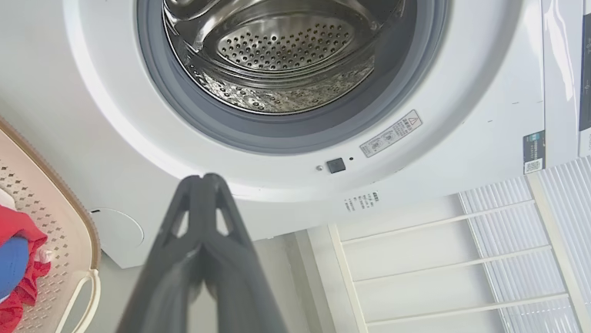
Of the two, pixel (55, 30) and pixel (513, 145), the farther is pixel (513, 145).
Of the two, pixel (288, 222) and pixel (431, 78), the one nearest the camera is pixel (431, 78).
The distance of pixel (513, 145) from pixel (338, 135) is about 21 centimetres.
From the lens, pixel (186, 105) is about 48 centimetres away.
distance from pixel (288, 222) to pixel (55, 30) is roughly 42 centimetres
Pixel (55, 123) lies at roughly 47 centimetres from the camera.
